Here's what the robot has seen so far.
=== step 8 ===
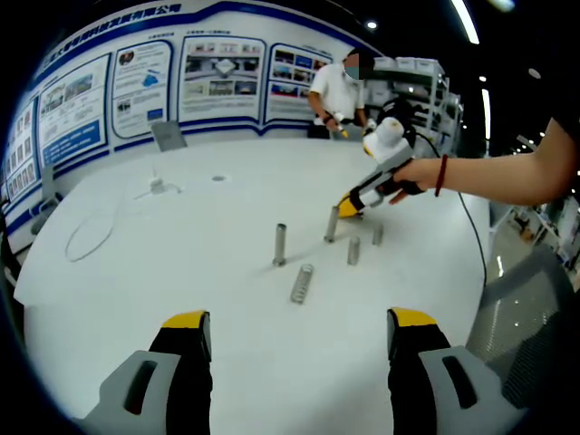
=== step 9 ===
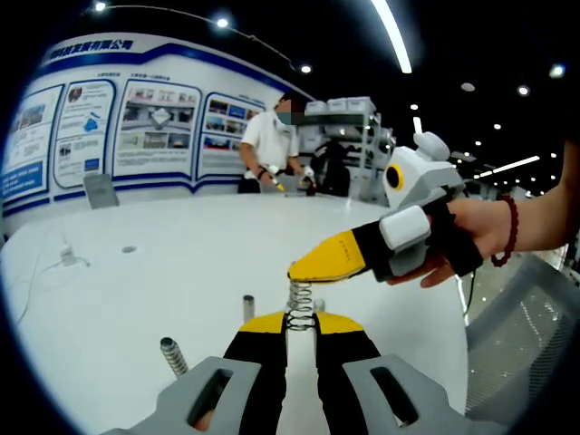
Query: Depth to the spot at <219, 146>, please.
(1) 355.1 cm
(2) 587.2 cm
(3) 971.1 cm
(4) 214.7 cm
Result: 4
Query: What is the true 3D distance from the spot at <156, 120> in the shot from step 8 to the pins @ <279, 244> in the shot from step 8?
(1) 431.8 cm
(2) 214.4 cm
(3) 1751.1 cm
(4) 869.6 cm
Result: 2
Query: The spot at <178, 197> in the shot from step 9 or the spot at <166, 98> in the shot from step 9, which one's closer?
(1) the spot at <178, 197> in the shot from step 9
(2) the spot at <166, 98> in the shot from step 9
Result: 2
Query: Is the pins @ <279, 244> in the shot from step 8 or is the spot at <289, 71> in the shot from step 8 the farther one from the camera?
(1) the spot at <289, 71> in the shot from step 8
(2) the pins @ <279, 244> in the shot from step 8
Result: 1
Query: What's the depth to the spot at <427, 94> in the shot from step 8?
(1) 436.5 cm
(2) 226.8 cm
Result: 2
